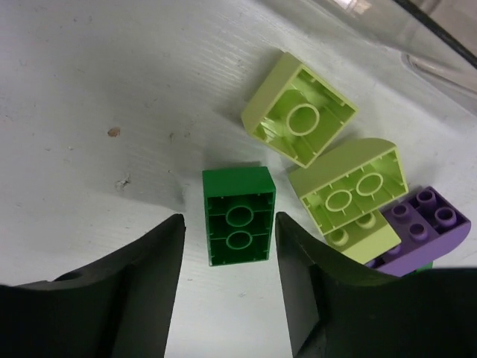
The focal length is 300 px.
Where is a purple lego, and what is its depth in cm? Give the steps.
Position in the image: (431, 227)
Endpoints: (396, 204), (429, 262)
Size in pixels = sqrt((429 - 396)^2 + (262 - 204)^2) = 67 px
Physical size: about 3.6 cm
Depth = focal length * physical size / size in pixels = 300 * 3.6 / 67 = 16.1 cm
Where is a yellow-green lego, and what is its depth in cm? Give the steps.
Position in the image: (295, 113)
Endpoints: (260, 86), (330, 140)
Size in pixels = sqrt((330 - 260)^2 + (140 - 86)^2) = 88 px
Physical size: about 3.5 cm
Depth = focal length * physical size / size in pixels = 300 * 3.5 / 88 = 11.9 cm
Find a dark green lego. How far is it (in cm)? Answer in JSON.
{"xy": [239, 194], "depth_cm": 12.8}
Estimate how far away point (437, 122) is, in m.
0.149
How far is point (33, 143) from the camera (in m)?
0.123
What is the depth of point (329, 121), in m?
0.118
